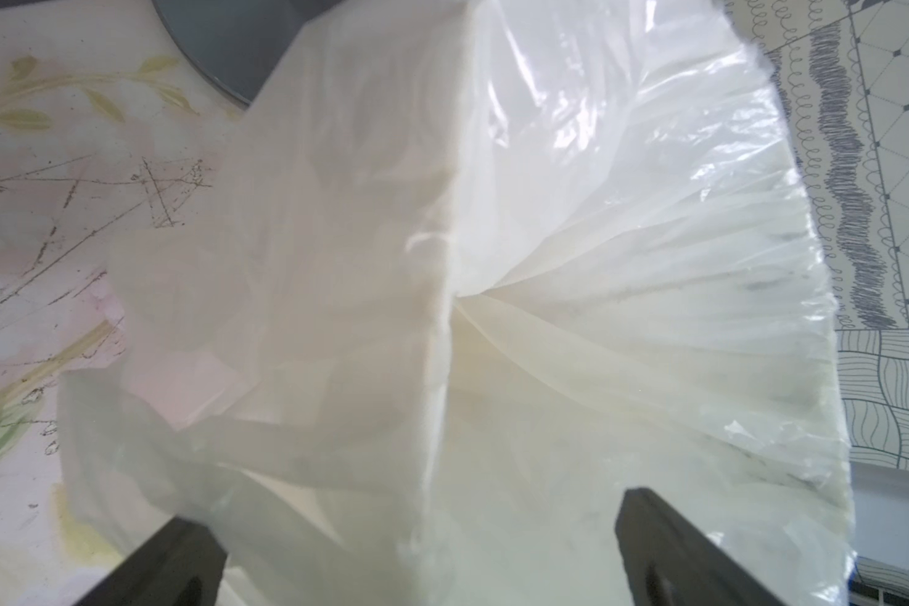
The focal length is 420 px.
how far forward must the claw go to be level with the plastic bag @ (487, 308)
Answer in a sentence. The approach-axis offset between the TCP and the plastic bag @ (487, 308) is 179 millimetres.
Is the plastic bag @ (487, 308) within 34 millimetres of the gripper's line of approach? no
